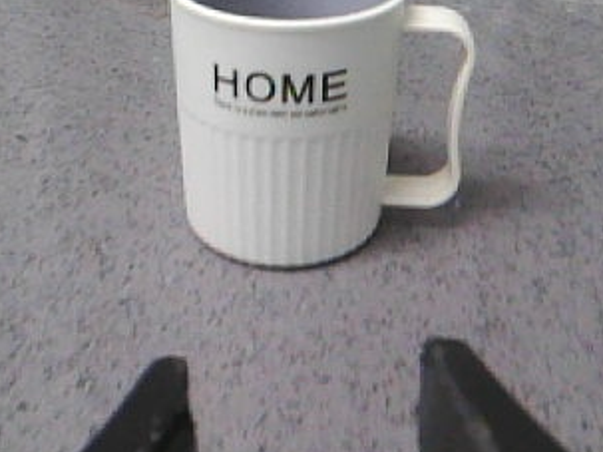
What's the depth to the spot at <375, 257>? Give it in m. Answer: Roughly 0.364 m.
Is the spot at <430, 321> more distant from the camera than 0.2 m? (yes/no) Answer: Yes.
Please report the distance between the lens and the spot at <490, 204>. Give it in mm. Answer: 397 mm.
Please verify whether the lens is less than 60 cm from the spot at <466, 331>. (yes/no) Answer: Yes.
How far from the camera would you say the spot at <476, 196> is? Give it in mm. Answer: Somewhere near 401 mm.
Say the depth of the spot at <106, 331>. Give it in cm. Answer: Depth: 32.5 cm.
